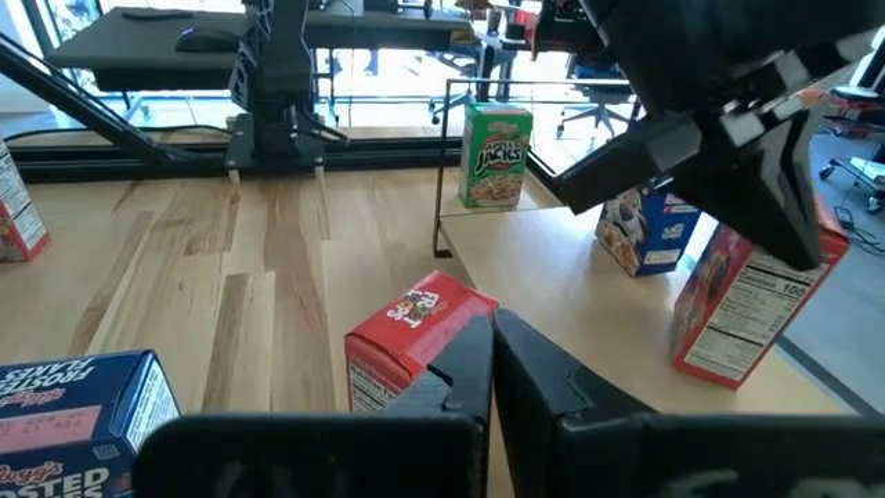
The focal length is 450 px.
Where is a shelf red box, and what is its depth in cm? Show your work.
Position in the image: (732, 305)
Opposite edges: (704, 252), (791, 322)
Size in pixels = √((791 - 704)² + (322 - 252)²) = 112 px
Actual size ≈ 7.3 cm
Distance = focal length × actual size / size in pixels = 450 × 7.3 / 112 = 29.3 cm
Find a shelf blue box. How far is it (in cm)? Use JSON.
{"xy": [643, 227], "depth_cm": 37.5}
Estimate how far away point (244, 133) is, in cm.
63.6
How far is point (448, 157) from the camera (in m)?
0.675
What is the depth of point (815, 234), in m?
0.216
